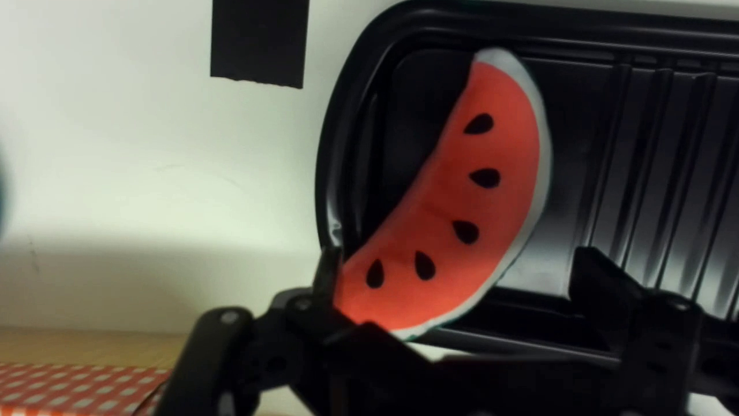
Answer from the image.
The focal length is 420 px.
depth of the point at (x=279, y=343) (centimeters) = 11.3
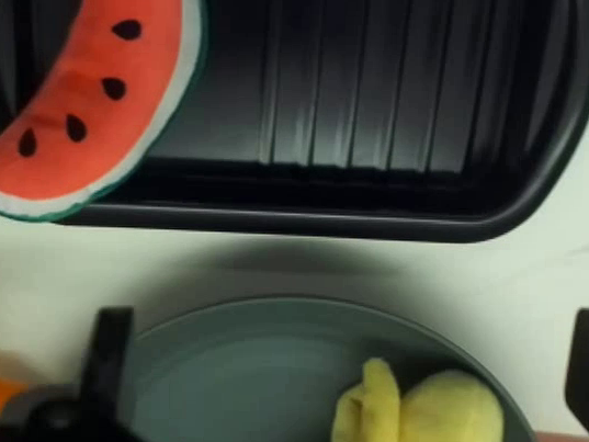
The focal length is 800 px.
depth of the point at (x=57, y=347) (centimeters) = 38.8
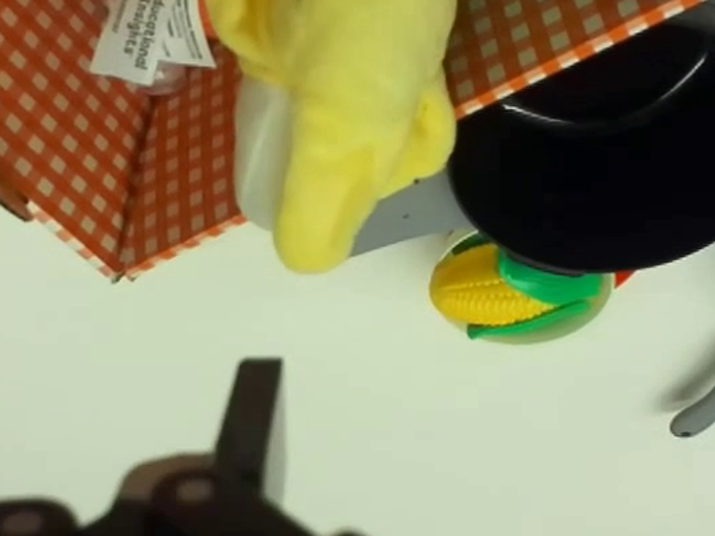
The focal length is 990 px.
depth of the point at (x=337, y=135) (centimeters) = 26.7
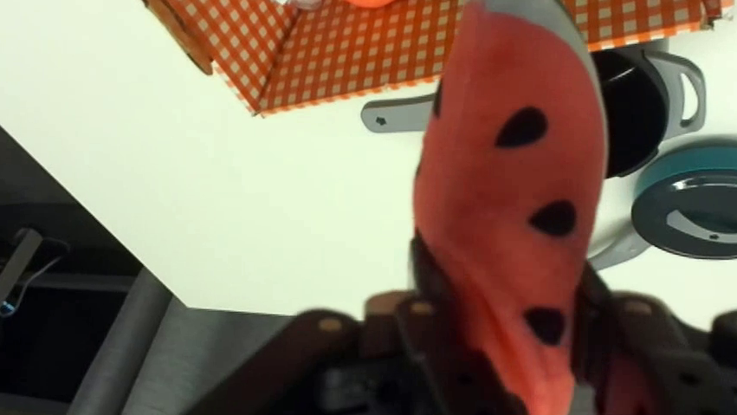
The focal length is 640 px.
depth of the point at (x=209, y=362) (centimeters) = 107.2
